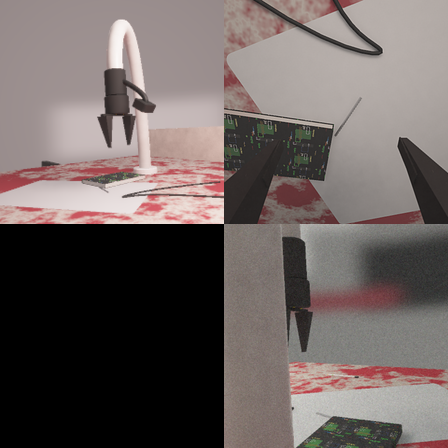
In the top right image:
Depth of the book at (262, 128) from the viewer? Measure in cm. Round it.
25 centimetres
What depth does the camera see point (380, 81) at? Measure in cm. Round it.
22 centimetres
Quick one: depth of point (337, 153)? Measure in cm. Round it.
29 centimetres
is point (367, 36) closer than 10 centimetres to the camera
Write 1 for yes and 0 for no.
0
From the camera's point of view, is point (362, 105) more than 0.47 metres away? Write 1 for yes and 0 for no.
0
